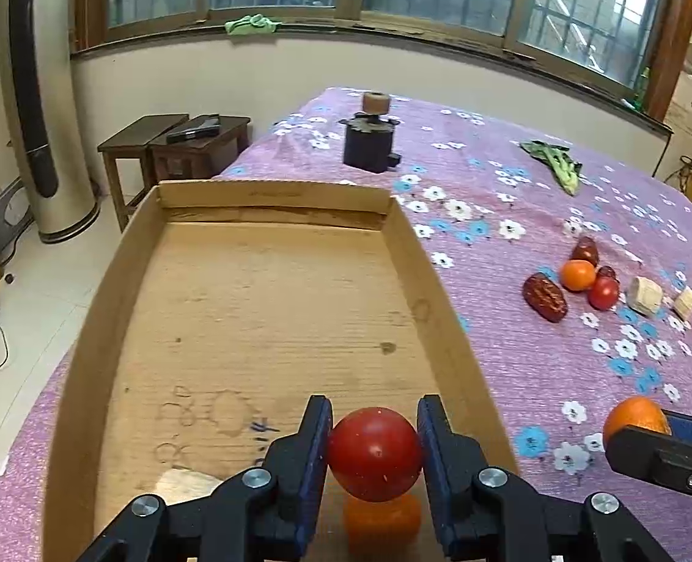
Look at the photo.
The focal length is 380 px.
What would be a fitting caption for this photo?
A black gripper holds a shiny red round item above an open cardboard box on a floral-covered table.
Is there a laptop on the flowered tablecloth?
No, there is no laptop on the tablecloth.
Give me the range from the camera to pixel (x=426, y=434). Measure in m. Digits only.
0.097
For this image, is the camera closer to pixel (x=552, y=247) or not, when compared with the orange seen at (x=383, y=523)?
no
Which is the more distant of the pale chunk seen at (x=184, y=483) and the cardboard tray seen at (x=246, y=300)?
cardboard tray
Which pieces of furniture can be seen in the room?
A cloth-covered table and dark wooden stools
